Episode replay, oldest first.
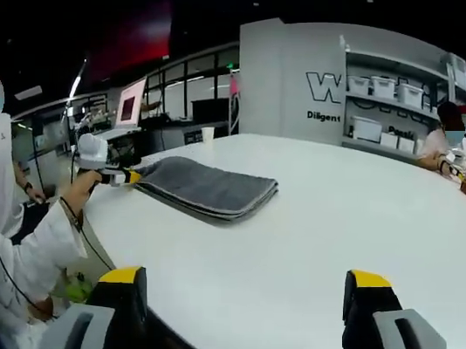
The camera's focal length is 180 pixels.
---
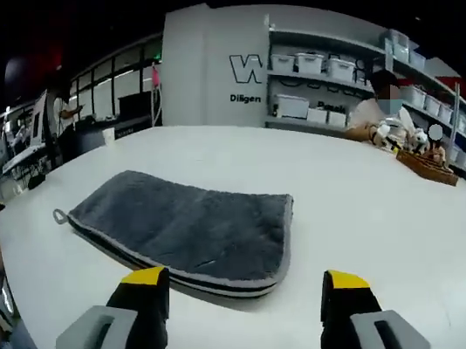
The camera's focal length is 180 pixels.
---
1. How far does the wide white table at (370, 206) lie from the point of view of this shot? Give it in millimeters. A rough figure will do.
305 millimetres.
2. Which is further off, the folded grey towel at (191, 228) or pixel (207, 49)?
Pixel (207, 49).
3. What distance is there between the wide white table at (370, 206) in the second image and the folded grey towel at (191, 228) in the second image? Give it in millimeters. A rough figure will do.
350 millimetres.
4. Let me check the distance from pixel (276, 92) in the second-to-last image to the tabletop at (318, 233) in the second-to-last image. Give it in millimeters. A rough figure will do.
2836 millimetres.
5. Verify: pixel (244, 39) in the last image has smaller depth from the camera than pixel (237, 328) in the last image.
Nope.
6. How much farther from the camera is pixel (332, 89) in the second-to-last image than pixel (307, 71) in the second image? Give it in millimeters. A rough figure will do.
525 millimetres.
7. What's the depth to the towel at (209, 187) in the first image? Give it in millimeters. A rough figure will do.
385 millimetres.
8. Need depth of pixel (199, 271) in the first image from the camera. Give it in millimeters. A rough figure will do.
206 millimetres.
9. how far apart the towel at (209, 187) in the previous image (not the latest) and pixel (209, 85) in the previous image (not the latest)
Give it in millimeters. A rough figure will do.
4243 millimetres.
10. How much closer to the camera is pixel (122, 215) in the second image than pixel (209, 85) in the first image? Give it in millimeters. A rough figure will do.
3760 millimetres.
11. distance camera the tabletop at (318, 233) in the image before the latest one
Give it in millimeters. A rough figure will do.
270 millimetres.
